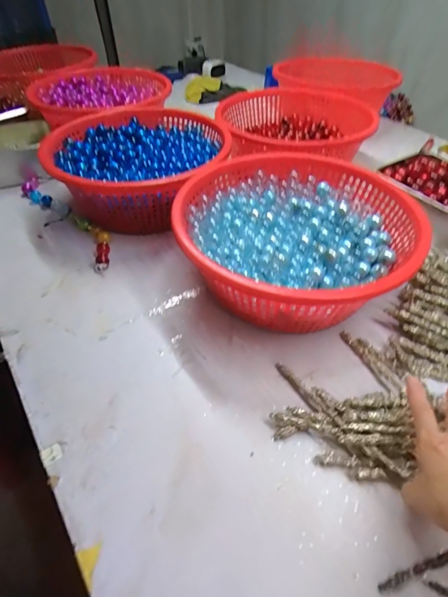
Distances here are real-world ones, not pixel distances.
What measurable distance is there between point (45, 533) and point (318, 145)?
3.885 feet

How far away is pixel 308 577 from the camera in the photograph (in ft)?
1.065

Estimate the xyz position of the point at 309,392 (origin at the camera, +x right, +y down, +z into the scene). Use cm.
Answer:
(10.9, 12.1, 44.6)

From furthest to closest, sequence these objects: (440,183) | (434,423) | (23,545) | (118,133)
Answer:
(23,545), (118,133), (440,183), (434,423)

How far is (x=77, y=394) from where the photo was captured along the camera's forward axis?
1.496ft

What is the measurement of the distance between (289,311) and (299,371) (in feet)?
0.295

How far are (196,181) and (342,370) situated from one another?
375 millimetres

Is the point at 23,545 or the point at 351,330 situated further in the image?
the point at 23,545

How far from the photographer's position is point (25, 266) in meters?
0.623

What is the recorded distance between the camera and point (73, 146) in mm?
725

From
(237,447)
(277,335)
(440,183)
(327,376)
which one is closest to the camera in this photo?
(237,447)

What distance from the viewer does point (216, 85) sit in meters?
1.237

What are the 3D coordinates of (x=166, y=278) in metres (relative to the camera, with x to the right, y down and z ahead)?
(-0.099, -0.034, 0.598)

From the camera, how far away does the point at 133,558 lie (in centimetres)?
33.9

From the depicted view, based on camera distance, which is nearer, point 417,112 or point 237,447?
point 237,447

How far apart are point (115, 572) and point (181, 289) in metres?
0.375

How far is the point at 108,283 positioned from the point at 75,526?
0.359m

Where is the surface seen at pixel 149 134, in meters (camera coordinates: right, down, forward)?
(-0.167, -0.368, 0.780)

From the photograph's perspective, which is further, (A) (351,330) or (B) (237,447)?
(A) (351,330)

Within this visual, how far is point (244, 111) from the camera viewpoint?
875 mm

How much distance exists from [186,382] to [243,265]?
7.05 inches

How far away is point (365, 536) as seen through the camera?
34.8 cm

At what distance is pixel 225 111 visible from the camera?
83.1 cm
